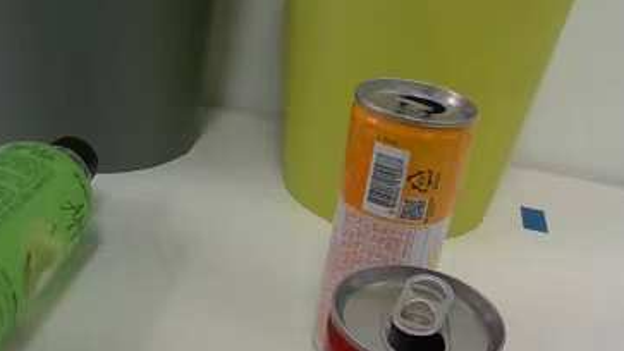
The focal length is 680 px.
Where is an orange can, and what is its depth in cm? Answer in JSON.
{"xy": [404, 159], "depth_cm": 26.5}
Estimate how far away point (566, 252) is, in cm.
48.0
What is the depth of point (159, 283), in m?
0.372
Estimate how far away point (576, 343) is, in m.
0.387
